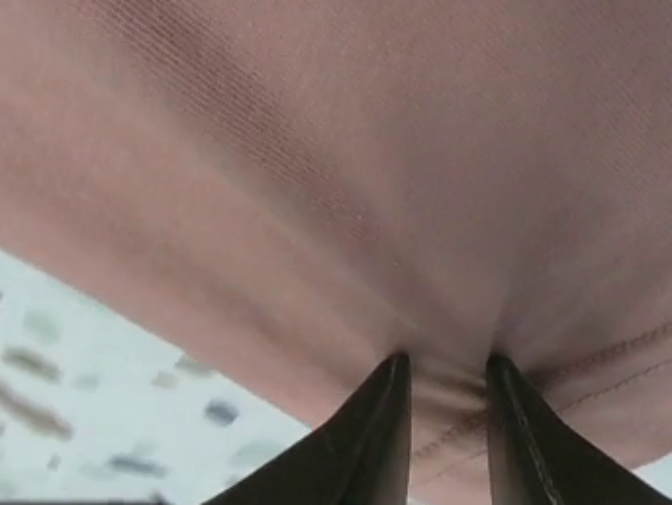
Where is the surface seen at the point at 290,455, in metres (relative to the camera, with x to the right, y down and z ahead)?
(-0.005, 0.025, 0.095)

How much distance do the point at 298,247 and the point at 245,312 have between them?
0.075 feet

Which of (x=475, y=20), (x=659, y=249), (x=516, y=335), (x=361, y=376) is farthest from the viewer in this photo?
(x=361, y=376)

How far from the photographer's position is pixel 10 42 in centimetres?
11.2

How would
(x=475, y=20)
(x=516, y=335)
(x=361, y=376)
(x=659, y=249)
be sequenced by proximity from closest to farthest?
(x=475, y=20)
(x=659, y=249)
(x=516, y=335)
(x=361, y=376)

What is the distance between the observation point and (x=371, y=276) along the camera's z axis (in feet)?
0.441

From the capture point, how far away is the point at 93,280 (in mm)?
149

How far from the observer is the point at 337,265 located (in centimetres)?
13.4

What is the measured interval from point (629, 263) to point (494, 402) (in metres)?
0.031

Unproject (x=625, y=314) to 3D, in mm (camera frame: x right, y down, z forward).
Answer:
(49, 10, 125)

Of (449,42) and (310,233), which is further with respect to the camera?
(310,233)

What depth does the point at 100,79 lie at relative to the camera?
0.373ft

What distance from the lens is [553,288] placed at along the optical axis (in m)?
0.126

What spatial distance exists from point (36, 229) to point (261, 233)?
0.040 metres

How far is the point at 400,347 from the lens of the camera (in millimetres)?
148

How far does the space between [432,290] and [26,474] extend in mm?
160

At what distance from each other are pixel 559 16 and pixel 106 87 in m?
0.064

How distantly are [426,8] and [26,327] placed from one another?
0.113 m

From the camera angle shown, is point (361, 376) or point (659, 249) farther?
point (361, 376)

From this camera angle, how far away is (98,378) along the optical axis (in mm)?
180

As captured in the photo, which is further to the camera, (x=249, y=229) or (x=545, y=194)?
(x=249, y=229)

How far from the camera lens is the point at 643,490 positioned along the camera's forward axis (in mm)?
78

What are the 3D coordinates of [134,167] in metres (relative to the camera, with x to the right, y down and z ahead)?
(-0.031, -0.013, 0.126)
